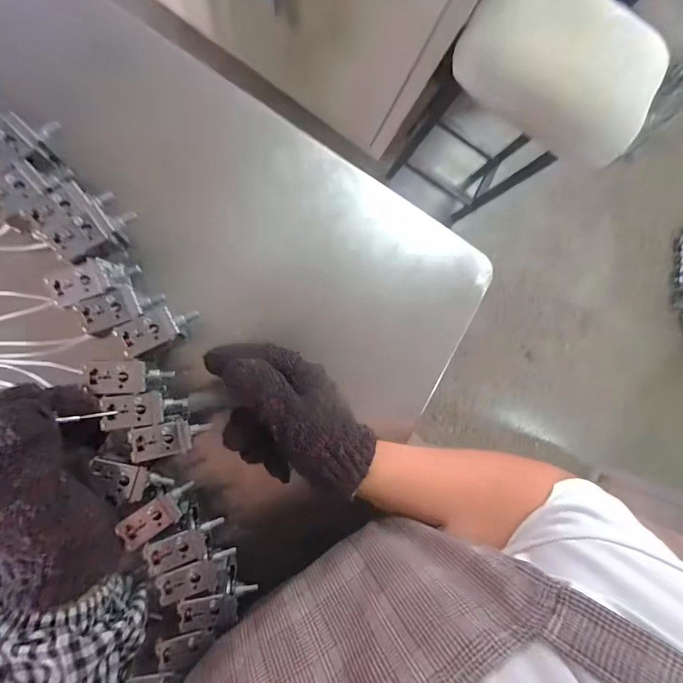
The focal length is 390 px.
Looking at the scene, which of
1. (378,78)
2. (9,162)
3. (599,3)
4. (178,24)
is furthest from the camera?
(178,24)

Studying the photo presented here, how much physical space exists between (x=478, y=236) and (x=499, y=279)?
18.8cm

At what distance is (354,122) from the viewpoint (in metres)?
1.185

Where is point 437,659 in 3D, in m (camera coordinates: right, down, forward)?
(0.047, 0.155, 0.188)

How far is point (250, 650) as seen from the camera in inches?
9.24

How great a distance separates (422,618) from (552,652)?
0.063m

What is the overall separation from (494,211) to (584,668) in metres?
1.423

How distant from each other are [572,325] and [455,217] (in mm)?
596

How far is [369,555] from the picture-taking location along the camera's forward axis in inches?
10.36

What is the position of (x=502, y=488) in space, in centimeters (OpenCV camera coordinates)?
(12.4, 11.3, 29.9)

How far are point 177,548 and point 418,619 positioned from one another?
169mm

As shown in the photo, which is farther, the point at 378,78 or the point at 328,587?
the point at 378,78

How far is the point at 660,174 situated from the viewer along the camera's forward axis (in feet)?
5.127

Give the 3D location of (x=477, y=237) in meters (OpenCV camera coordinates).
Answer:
(0.499, -0.384, 1.426)

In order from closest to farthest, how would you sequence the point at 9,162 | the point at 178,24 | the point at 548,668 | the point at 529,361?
the point at 548,668 → the point at 9,162 → the point at 178,24 → the point at 529,361

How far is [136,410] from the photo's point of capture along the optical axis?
0.266 metres

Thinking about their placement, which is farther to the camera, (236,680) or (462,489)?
(462,489)

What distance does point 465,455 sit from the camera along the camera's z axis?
1.018 feet

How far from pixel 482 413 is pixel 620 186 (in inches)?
42.57

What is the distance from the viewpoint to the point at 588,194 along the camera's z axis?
1594 mm

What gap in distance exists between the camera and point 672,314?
1676 millimetres

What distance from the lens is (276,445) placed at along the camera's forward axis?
0.270m

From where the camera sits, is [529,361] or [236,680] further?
[529,361]
